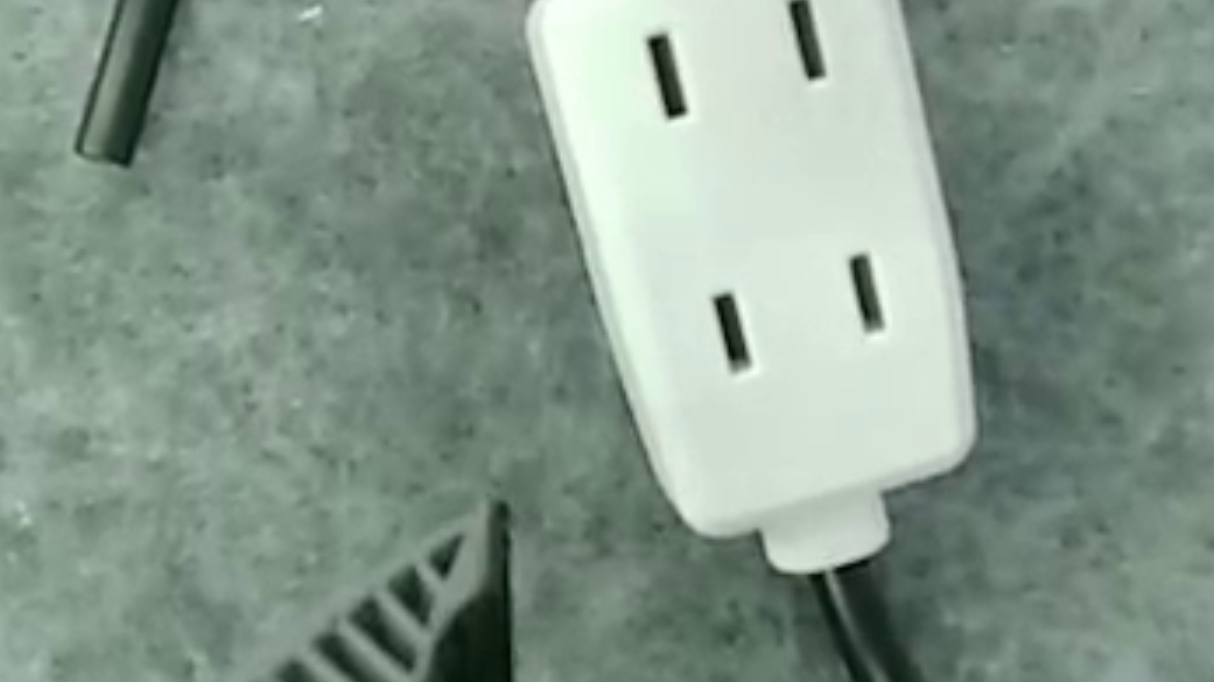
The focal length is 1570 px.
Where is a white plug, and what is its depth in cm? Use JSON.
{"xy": [732, 92], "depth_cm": 12.8}
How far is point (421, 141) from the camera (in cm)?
14.8
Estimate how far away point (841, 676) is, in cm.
15.2
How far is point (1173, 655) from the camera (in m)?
0.16
